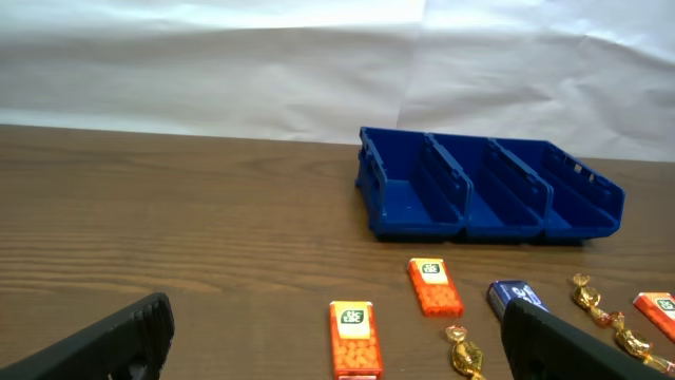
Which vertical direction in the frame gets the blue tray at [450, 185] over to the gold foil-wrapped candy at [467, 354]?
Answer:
down
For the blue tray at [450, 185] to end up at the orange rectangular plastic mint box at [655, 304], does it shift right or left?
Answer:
right
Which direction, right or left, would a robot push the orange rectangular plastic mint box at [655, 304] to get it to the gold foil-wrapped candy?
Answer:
left
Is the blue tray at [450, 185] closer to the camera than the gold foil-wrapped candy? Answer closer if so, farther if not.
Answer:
farther
